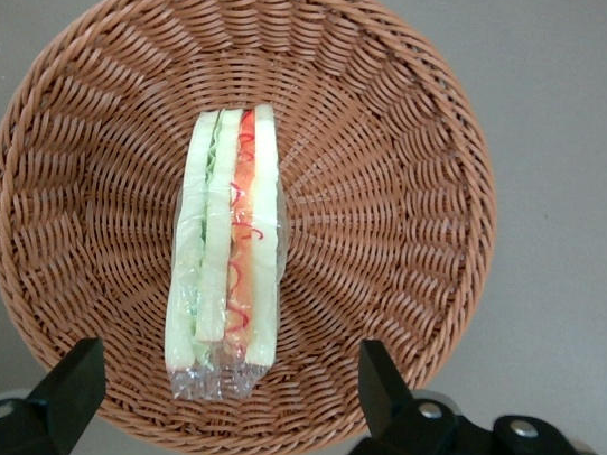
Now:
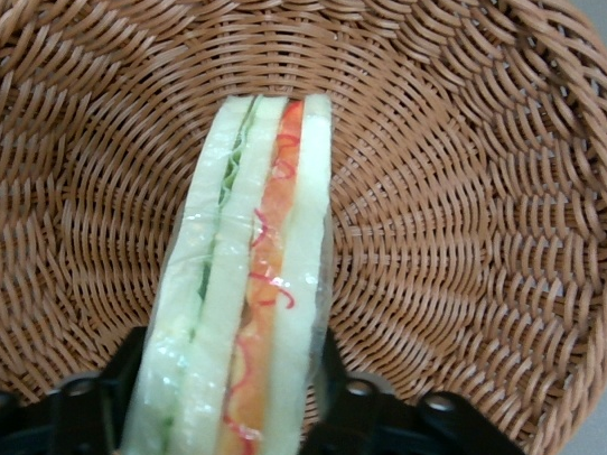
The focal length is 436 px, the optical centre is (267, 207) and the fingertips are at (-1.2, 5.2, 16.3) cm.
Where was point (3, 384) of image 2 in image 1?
[55, 338]
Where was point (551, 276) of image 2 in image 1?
[442, 216]
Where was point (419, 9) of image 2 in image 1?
[324, 41]
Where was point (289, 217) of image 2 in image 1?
[253, 185]
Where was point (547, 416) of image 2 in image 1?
[447, 314]
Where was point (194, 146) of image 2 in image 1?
[179, 150]
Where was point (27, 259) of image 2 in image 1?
[63, 247]
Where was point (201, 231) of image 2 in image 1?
[196, 200]
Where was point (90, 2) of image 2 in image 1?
[99, 58]
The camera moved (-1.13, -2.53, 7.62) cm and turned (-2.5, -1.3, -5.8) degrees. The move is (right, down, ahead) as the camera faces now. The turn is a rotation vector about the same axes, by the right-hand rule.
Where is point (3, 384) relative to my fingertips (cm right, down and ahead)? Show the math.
Match in image 1: (55, 338)
Lens distortion: small
Without the rotation = (55, 338) rotated by (2.5, 1.3, 5.8) degrees = (58, 295)
Parallax in y = 295 - 384 = -89 px
Pixels from centre = 295 - 207 = 88 px
Depth = (focal length · move down - pixels from centre · move ahead) / parallax = (436 · (-2.53) - 88 · 7.62) / (-89) = (-1103.08 - 670.56) / (-89) = -1773.64 / (-89) = 19.9 cm
Right of the camera ≈ -12.2 cm
Down from the camera ≈ 8.2 cm
Offset = (right, down, depth) - fingertips = (-12.2, 8.2, 19.9) - (-1.2, 5.2, 16.3) = (-11.0, 3.0, 3.6) cm
If I closed now, would that point be between the fingertips? no
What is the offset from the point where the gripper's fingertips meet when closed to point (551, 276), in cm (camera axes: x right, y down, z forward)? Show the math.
Match in image 1: (442, 216)
Lens distortion: small
Without the rotation = (442, 216) rotated by (2.5, 1.3, 5.8) degrees = (453, 215)
Parallax in x = 453 - 551 = -98 px
Pixels from centre = 453 - 267 = 186 px
Depth = (focal length · move right - pixels from centre · move ahead) / parallax = (436 · (-1.13) - 186 · 7.62) / (-98) = (-492.68 - 1417.32) / (-98) = -1910 / (-98) = 19.5 cm
Right of the camera = (x - centre x) · depth / focal length = (551 - 267) · 19.5 / 436 = 12.7 cm
Down from the camera = (y - centre y) · depth / focal length = (276 - 207) · 19.5 / 436 = 3.1 cm
Offset = (right, down, depth) - fingertips = (12.7, 3.1, 19.5) - (-1.2, 5.2, 16.3) = (13.9, -2.1, 3.2) cm
If I closed now, would that point be between the fingertips? no
